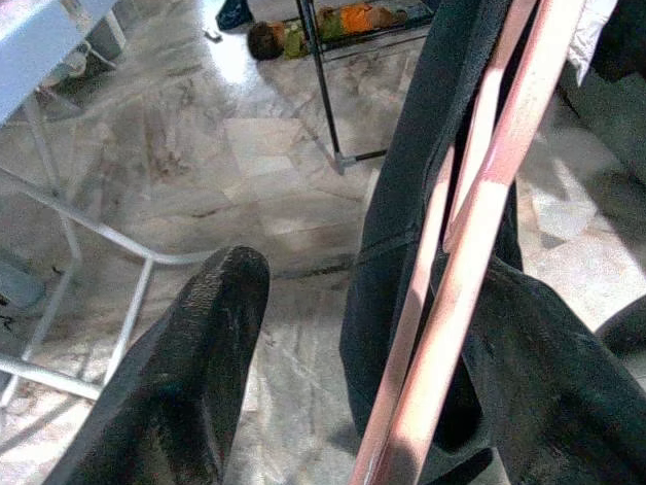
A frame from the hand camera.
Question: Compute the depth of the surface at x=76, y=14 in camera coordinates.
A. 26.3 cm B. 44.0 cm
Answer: B. 44.0 cm

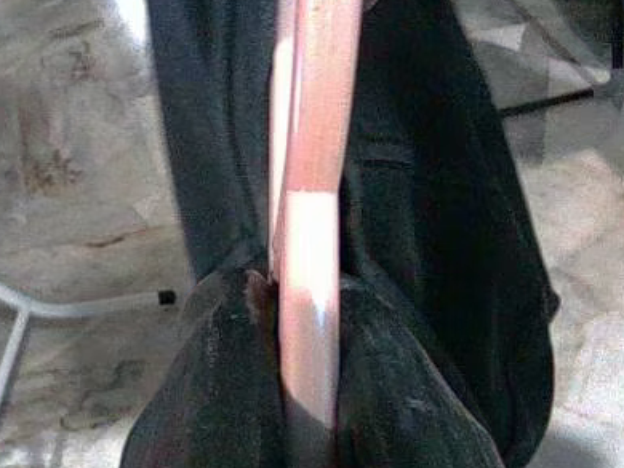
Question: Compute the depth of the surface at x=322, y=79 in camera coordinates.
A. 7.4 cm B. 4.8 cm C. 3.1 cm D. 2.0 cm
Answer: A. 7.4 cm

